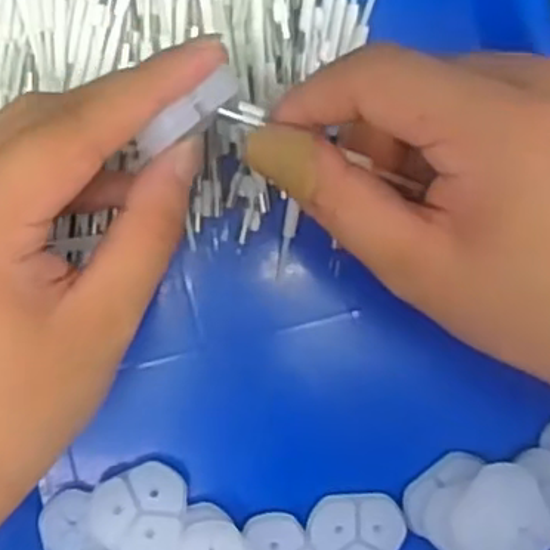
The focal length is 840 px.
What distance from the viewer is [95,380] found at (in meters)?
0.251

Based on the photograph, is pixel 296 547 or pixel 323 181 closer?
pixel 323 181

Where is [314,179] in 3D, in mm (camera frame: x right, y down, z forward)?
(11, -28, 244)

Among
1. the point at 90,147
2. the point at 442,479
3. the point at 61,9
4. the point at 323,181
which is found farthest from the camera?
the point at 442,479

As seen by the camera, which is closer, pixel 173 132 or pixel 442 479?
pixel 173 132

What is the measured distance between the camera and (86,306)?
0.238 metres

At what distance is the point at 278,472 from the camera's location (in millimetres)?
361

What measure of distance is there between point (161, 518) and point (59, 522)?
0.042m

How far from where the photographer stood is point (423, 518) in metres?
0.330

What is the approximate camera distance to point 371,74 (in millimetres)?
232

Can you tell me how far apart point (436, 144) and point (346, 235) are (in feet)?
0.129

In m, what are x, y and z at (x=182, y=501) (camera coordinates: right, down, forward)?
(-0.035, 0.085, 0.321)

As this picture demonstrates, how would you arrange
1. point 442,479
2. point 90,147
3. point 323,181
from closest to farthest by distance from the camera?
point 90,147, point 323,181, point 442,479

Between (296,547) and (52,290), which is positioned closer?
(52,290)

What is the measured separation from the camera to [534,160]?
0.223 m

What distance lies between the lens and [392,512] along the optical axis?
1.102 ft

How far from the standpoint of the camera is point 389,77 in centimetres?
22.9

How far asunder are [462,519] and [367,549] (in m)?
0.038

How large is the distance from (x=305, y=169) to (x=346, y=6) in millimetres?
113

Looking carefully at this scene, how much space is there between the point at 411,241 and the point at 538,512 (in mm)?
136

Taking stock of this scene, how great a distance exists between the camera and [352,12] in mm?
328

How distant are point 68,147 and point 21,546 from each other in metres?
0.174

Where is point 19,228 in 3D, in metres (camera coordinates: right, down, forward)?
(-0.068, -0.012, 0.219)
